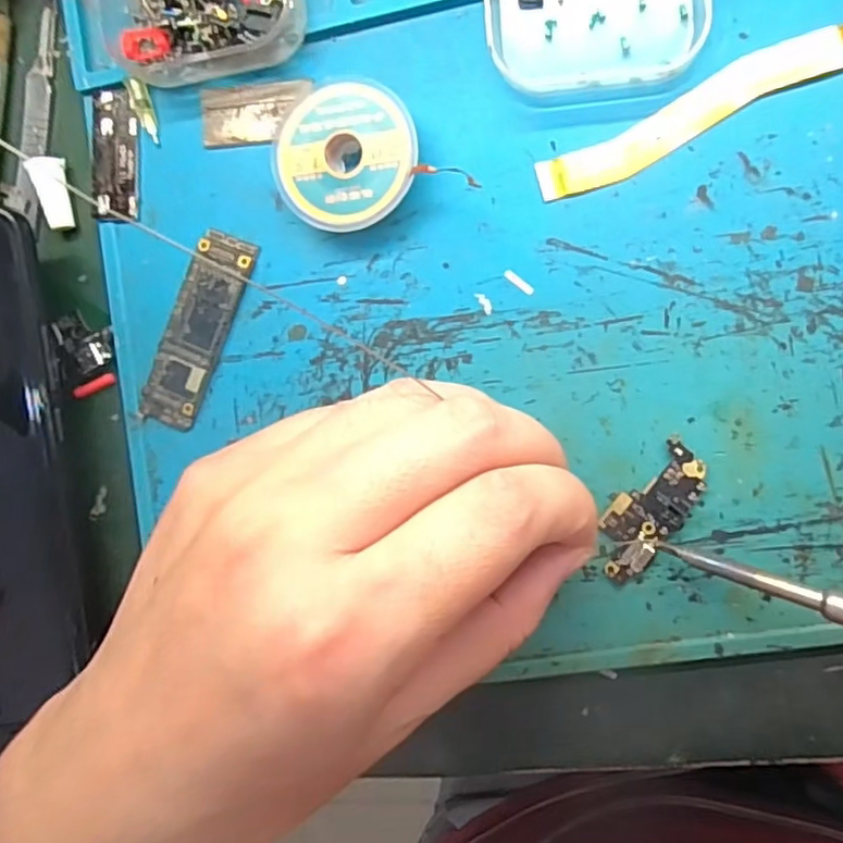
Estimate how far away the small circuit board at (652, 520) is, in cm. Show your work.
Edge pixels: (702, 461), (604, 574)
Physical size ≈ 4.4 cm
Size in pixels = √((702 − 604)² + (574 − 461)²) = 150 px
Focal length ≈ 640 px
Distance = focal length × physical size / size in pixels = 640 × 4.4 / 150 = 18.8 cm
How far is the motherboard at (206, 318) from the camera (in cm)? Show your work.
Edge pixels: (231, 236), (160, 424)
Physical size ≈ 6.5 cm
Size in pixels = √((231 − 160)² + (424 − 236)²) = 201 px
Distance = focal length × physical size / size in pixels = 640 × 6.5 / 201 = 20.7 cm
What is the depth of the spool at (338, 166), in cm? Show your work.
Edge pixels: (347, 81), (347, 233)
Physical size ≈ 4.7 cm
Size in pixels = 233 − 81 = 152 px
Distance = focal length × physical size / size in pixels = 640 × 4.7 / 152 = 19.8 cm
